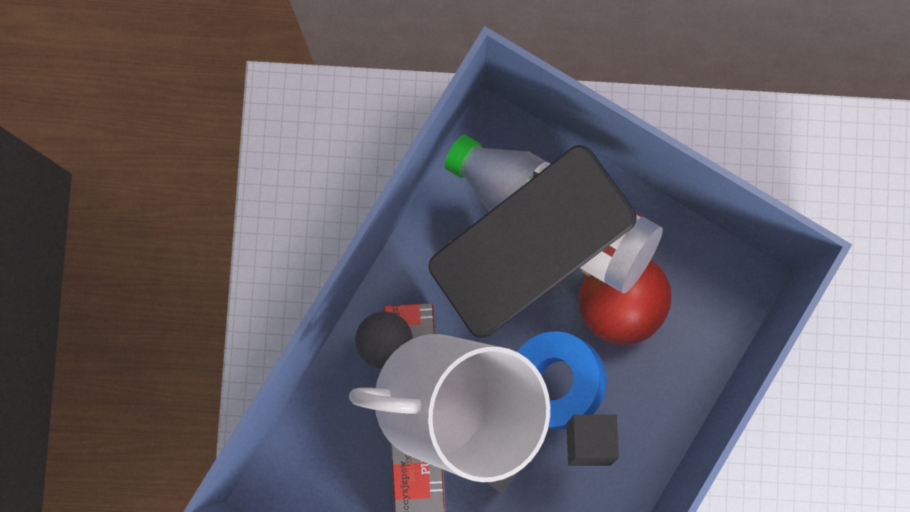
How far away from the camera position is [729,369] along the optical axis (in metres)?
1.267

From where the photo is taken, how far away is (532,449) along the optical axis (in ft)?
3.549

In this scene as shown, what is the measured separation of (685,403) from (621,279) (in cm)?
17.7

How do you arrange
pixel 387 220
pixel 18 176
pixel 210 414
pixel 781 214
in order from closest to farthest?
1. pixel 781 214
2. pixel 387 220
3. pixel 18 176
4. pixel 210 414

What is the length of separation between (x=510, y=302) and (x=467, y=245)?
5.2 cm

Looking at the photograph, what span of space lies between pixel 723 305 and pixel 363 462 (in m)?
0.313

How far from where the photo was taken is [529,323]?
4.172 feet

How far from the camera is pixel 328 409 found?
1.264m

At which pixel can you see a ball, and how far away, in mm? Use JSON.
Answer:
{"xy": [381, 337], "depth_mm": 1131}

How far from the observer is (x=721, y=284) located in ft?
4.183

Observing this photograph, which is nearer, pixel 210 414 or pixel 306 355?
pixel 306 355

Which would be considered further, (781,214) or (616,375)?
(616,375)

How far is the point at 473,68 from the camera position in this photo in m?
1.166

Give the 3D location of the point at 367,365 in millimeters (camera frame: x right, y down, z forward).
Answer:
(-70, 87, 1268)

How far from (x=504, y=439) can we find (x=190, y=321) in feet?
3.241

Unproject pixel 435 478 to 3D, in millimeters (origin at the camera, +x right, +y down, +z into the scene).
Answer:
(-14, 163, 1161)

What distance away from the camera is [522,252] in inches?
45.01

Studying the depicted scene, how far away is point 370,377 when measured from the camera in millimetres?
1267
